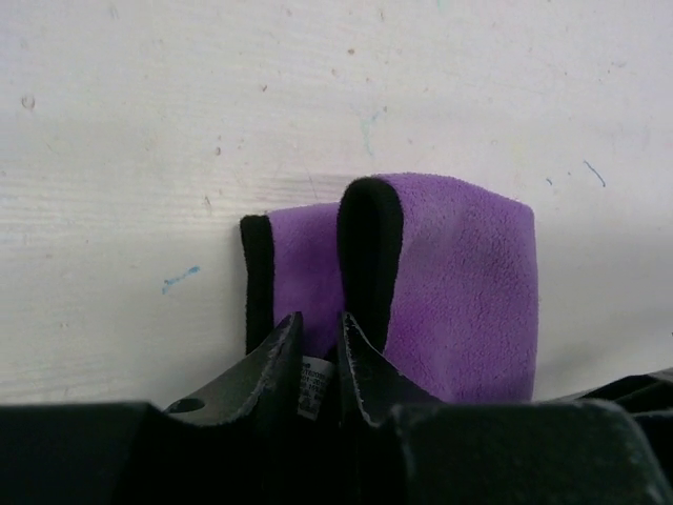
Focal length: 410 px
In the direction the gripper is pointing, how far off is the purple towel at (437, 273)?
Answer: 3.0 cm
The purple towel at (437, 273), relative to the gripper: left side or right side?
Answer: right
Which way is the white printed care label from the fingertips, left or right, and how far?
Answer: left by 0.1 cm
